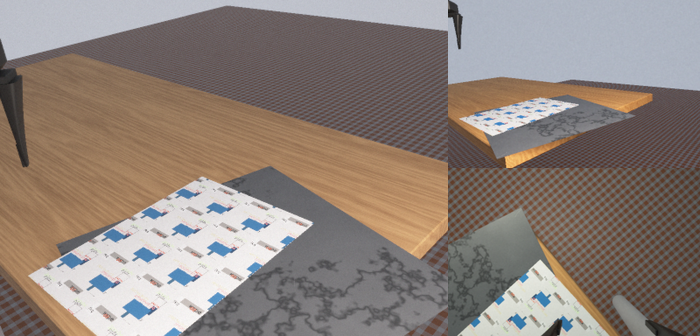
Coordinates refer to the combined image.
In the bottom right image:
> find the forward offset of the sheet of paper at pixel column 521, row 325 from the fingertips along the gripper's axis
roughly 7.7 inches
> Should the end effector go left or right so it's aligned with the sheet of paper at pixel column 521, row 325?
left
